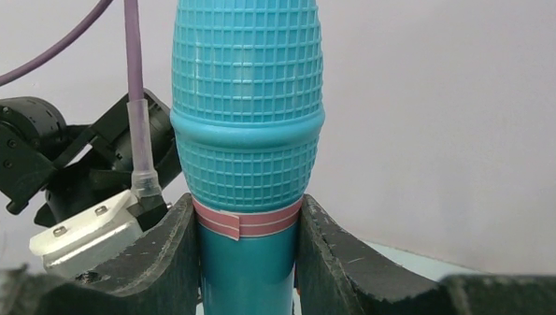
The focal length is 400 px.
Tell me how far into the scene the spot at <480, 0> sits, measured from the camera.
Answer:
That's 61.5 cm.
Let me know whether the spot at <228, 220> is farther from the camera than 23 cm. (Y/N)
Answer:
N
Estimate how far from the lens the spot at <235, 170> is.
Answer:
Around 10.6 cm.
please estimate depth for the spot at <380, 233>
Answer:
Maybe 87.7 cm.
